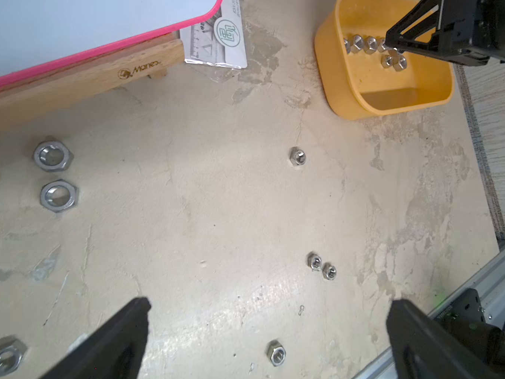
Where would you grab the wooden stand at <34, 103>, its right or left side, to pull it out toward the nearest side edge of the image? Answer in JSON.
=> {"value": "left"}
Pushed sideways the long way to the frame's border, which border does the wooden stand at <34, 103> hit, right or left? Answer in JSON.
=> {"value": "right"}
